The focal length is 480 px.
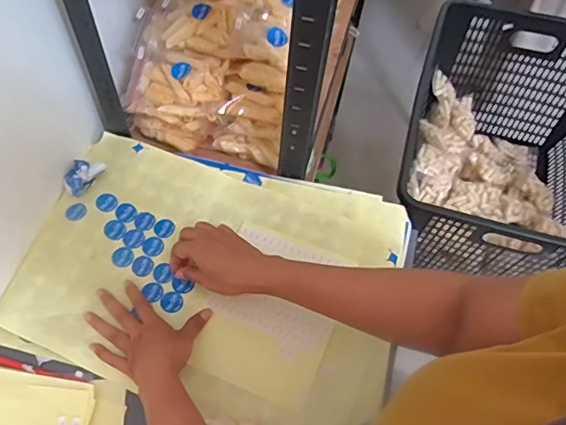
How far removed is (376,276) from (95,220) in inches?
14.73

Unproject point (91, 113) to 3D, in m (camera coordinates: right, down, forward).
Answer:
(-0.262, -0.132, 0.652)

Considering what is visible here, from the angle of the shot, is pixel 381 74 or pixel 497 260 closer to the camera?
pixel 497 260

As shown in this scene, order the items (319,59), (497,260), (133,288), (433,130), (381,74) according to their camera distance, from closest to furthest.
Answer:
(319,59) < (133,288) < (497,260) < (433,130) < (381,74)

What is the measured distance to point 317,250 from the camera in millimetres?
632

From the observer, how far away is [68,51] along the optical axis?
1.967 feet

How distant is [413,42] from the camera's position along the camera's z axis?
197.2cm

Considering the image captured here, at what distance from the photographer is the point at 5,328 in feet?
1.756

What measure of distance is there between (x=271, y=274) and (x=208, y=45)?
35.2 centimetres

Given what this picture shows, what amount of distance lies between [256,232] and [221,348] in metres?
0.163

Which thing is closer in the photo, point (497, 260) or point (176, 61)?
point (176, 61)

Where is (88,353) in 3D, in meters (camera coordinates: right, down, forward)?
(-0.233, 0.168, 0.538)

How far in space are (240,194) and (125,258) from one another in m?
0.179

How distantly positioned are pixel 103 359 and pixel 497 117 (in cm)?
105.5

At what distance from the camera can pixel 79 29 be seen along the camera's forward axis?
1.847 ft

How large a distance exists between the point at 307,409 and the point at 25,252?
412 mm

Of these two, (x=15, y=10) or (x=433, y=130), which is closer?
(x=15, y=10)

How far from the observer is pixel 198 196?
0.663m

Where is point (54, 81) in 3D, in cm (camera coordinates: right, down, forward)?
(-28.8, -16.2, 60.5)

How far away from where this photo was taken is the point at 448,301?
0.453m

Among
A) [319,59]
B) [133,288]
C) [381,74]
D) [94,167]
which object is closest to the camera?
[319,59]

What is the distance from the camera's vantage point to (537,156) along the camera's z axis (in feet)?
3.929

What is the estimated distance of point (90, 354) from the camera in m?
0.538
